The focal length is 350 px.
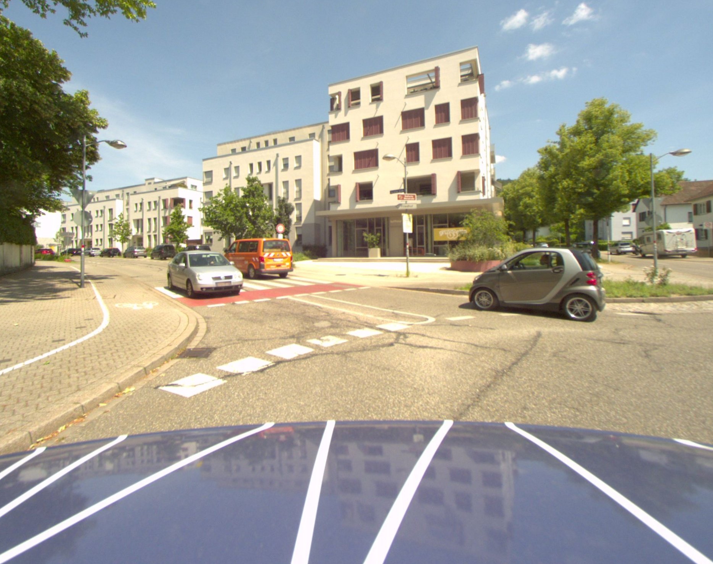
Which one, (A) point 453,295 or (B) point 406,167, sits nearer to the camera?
(A) point 453,295

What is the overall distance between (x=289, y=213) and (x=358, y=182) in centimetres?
857

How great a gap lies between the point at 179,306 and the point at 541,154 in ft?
143

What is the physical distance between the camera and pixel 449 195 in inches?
1093

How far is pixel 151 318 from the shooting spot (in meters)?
8.21

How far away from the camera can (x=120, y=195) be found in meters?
64.5

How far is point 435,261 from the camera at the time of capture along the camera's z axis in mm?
25258

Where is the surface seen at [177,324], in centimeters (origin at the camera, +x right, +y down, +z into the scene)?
(-393, 93, 740)

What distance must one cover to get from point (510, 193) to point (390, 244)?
2067 inches

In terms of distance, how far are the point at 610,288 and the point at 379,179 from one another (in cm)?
2465

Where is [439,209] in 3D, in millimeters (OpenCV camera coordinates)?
(6574, -5883, 28040)

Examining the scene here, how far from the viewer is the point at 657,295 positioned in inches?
421

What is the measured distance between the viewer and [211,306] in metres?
9.94

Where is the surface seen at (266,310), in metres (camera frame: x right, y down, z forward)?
(-2.49, 0.77, 9.40)

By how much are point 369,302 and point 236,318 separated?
4.08 meters

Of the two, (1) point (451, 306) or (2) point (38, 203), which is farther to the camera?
(2) point (38, 203)

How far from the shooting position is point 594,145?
27.6m

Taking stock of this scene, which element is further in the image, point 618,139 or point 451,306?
point 618,139

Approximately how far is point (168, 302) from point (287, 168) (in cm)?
3356

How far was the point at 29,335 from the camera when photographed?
6488 millimetres

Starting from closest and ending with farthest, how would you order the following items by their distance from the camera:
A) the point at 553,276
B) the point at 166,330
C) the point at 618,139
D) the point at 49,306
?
the point at 166,330 → the point at 553,276 → the point at 49,306 → the point at 618,139

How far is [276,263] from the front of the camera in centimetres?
1607

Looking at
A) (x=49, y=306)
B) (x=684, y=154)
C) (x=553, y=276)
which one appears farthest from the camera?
(x=684, y=154)
